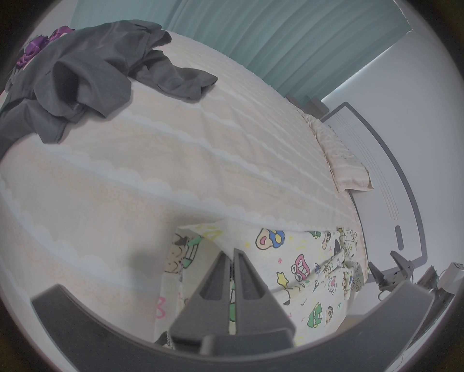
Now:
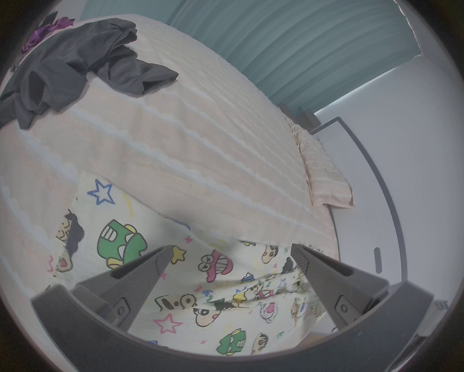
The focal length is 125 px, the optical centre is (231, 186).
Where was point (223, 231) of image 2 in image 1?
[297, 221]
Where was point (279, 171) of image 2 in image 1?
[311, 163]
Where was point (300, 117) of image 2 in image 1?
[308, 106]
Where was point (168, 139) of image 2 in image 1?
[239, 145]
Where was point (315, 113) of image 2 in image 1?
[321, 100]
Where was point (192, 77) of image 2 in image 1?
[222, 81]
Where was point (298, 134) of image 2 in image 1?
[312, 124]
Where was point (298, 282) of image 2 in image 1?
[344, 261]
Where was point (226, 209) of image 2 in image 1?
[293, 203]
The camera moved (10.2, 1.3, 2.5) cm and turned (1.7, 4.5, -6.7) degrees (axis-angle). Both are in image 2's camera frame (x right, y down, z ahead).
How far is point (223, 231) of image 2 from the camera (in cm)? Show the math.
Match in image 1: (297, 221)
Lens distortion: too large to triangulate
Depth by eye ≈ 17.9 cm
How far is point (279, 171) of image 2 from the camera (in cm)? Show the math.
Match in image 1: (311, 163)
Lens distortion: too large to triangulate
Depth by eye ≈ 39.4 cm
